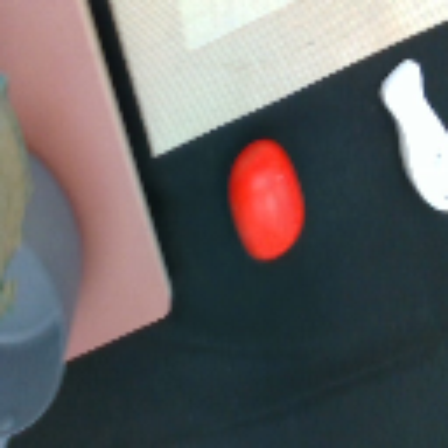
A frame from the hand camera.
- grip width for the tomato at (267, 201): 5 centimetres.
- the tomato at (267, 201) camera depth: 32 centimetres.
